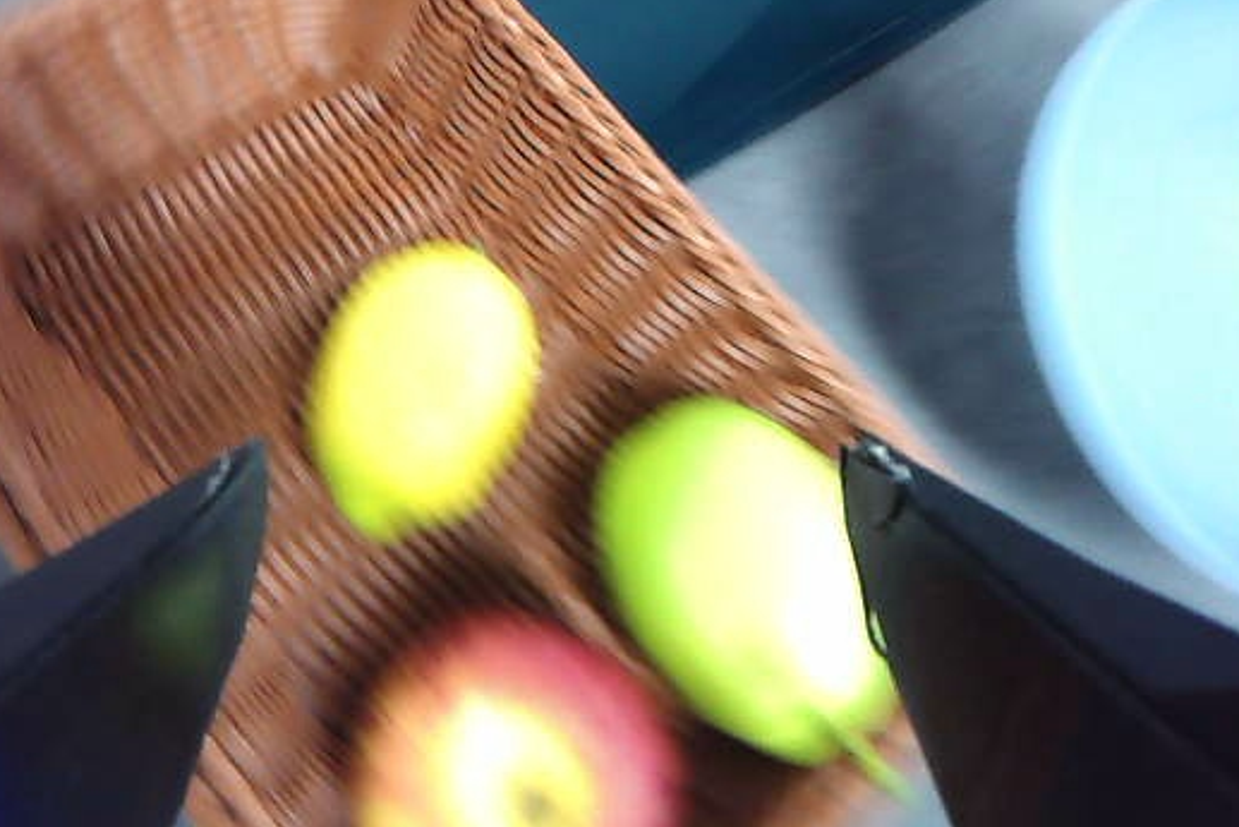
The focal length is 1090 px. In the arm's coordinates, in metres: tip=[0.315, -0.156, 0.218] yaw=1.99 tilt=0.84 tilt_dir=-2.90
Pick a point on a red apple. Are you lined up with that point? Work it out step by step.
Red apple: pixel (506, 744)
Spot straight below the gripper: (449, 633)
Gap right in the image ≈ 0.013 m
Gap up in the image ≈ -0.023 m
Image right, in the arm's axes = (cos(yaw), sin(yaw)) = (cos(1.99), sin(1.99)) = (-0.407, 0.913)
Image up, in the arm's axes = (-sin(yaw), cos(yaw)) = (-0.913, -0.407)
Move = gap right × image right + gap up × image up = 0.013 × (-0.407, 0.913) + (-0.023) × (-0.913, -0.407) = (0.016, 0.021) m
Target = tip + move = (0.315, -0.156) + (0.016, 0.021) = (0.331, -0.135) m
Distance to move = √(0.016² + 0.021²) = 0.026 m
Lined up (within 0.02 m)? 0.026 ≥ 0.02, so no
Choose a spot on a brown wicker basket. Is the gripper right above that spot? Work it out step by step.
Brown wicker basket: pixel (137, 111)
Spot straight below the gripper: (449, 633)
Gap right in the image ≈ -0.099 m
Gap up in the image ≈ 0.158 m
Image right, in the arm's axes = (cos(yaw), sin(yaw)) = (cos(1.99), sin(1.99)) = (-0.407, 0.913)
Image up, in the arm's axes = (-sin(yaw), cos(yaw)) = (-0.913, -0.407)
Move = gap right × image right + gap up × image up = -0.099 × (-0.407, 0.913) + 0.158 × (-0.913, -0.407) = (-0.104, -0.155) m
Target = tip + move = (0.315, -0.156) + (-0.104, -0.155) = (0.211, -0.311) m
Distance to move = √((-0.104)² + (-0.155)²) = 0.187 m
Lined up (within 0.02 m)? 0.187 ≥ 0.02, so no
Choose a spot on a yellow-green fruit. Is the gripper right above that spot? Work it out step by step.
Yellow-green fruit: pixel (746, 578)
Spot straight below the gripper: (449, 633)
Gap right in the image ≈ 0.070 m
Gap up in the image ≈ 0.013 m
Image right, in the arm's axes = (cos(yaw), sin(yaw)) = (cos(1.99), sin(1.99)) = (-0.407, 0.913)
Image up, in the arm's axes = (-sin(yaw), cos(yaw)) = (-0.913, -0.407)
Move = gap right × image right + gap up × image up = 0.070 × (-0.407, 0.913) + 0.013 × (-0.913, -0.407) = (-0.040, 0.059) m
Target = tip + move = (0.315, -0.156) + (-0.040, 0.059) = (0.275, -0.097) m
Distance to move = √((-0.040)² + 0.059²) = 0.071 m
Lined up (within 0.02 m)? 0.071 ≥ 0.02, so no
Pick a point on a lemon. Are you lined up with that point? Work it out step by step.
Lemon: pixel (425, 384)
Spot straight below the gripper: (449, 633)
Gap right in the image ≈ -0.008 m
Gap up in the image ≈ 0.063 m
Image right, in the arm's axes = (cos(yaw), sin(yaw)) = (cos(1.99), sin(1.99)) = (-0.407, 0.913)
Image up, in the arm's axes = (-sin(yaw), cos(yaw)) = (-0.913, -0.407)
Move = gap right × image right + gap up × image up = -0.008 × (-0.407, 0.913) + 0.063 × (-0.913, -0.407) = (-0.054, -0.033) m
Target = tip + move = (0.315, -0.156) + (-0.054, -0.033) = (0.261, -0.189) m
Distance to move = √((-0.054)² + (-0.033)²) = 0.063 m
Lined up (within 0.02 m)? 0.063 ≥ 0.02, so no
